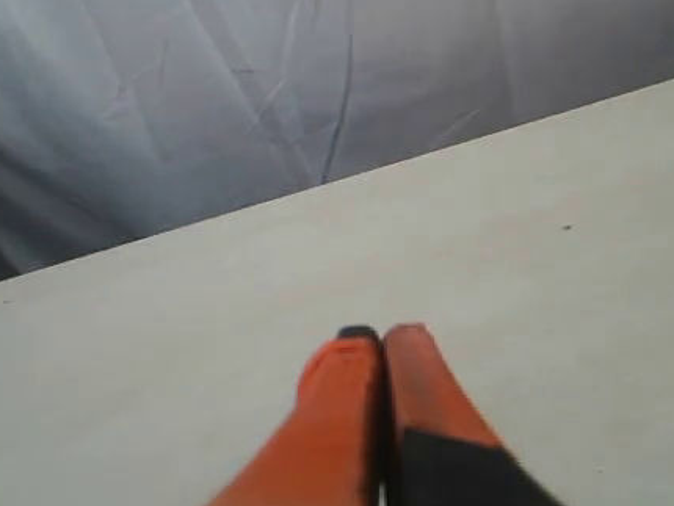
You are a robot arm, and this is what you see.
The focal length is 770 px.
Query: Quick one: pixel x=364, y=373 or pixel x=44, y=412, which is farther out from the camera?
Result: pixel x=44, y=412
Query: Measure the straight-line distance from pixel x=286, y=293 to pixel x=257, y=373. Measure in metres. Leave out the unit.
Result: 0.090
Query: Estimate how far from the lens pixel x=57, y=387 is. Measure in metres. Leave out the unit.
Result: 0.562
